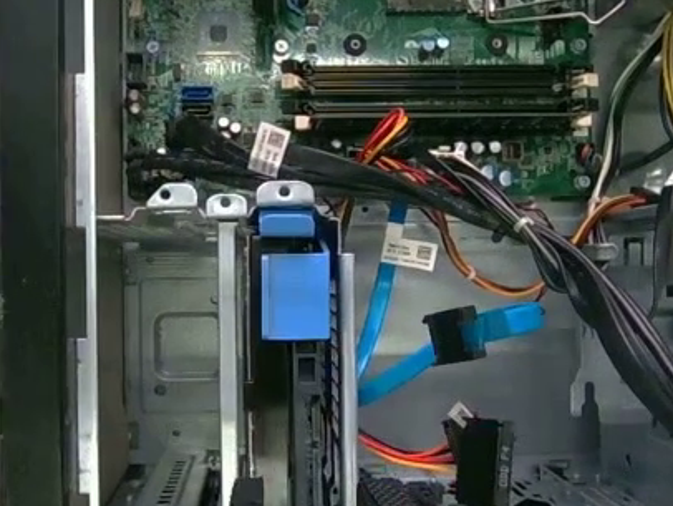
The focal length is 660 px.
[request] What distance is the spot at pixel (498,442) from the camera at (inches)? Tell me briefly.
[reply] I'd say 7.1 inches.
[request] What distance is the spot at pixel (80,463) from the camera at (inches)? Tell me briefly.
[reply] I'd say 7.1 inches.
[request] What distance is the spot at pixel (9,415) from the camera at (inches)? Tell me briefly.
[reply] I'd say 6.8 inches.
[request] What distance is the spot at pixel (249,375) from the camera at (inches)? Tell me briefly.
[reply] I'd say 8.0 inches.
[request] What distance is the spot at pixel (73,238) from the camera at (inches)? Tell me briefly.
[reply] I'd say 7.1 inches.
